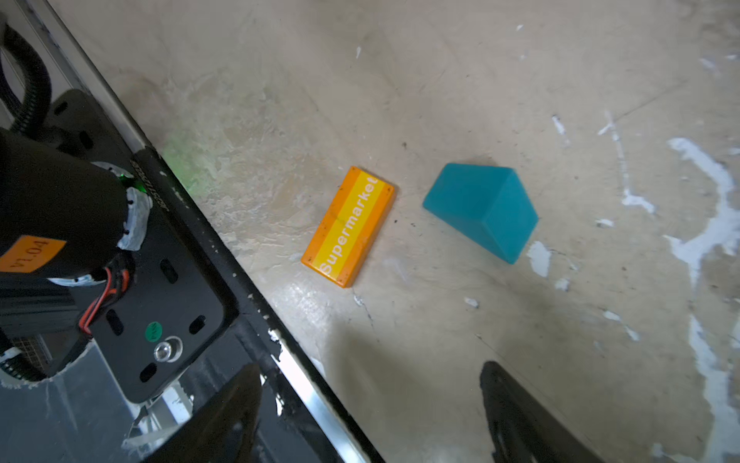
1. Could you tell me whether the yellow block at column 345, row 235 would fit into a gap 2.6 in wide?
Yes
2. Give the true size of the yellow block at column 345, row 235 along its longest axis. No need to be exact.
That's around 2 in.
3. At what distance from the camera does the yellow block at column 345, row 235 appear? No need to be exact.
Roughly 6 in.
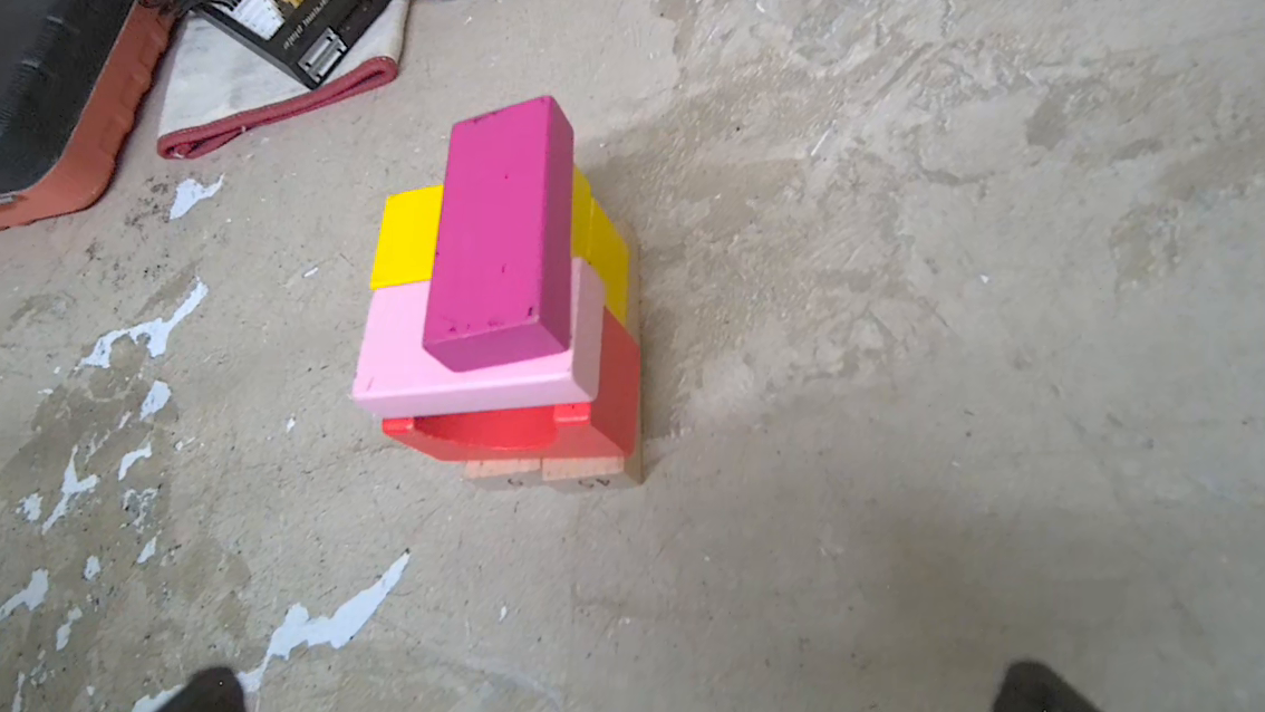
4. Could you tell me whether the pink block at column 495, row 310 would fit into a gap 2 in wide?
Yes
5. At what distance from the camera does the yellow block at column 406, row 250 appear? No need to be exact.
Roughly 8 in.
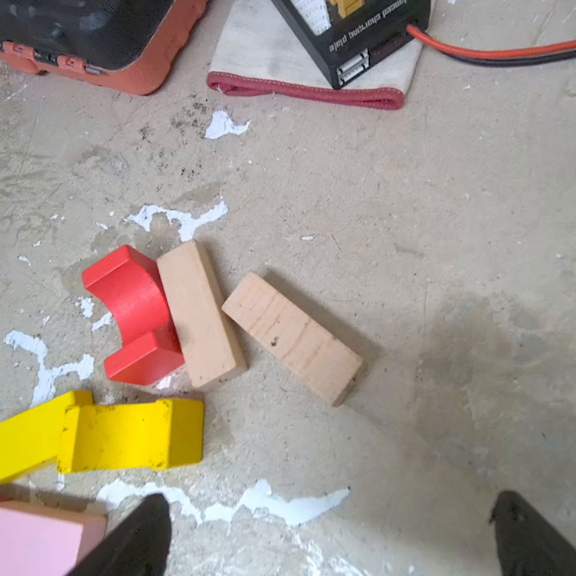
6. Could you tell me whether the plain tan wooden block at column 271, row 318 would fit into a gap 0.46 in wide?
No
7. At what distance from the camera does the red arch block at column 121, row 278 appear? No need to be exact.
Roughly 8 in.
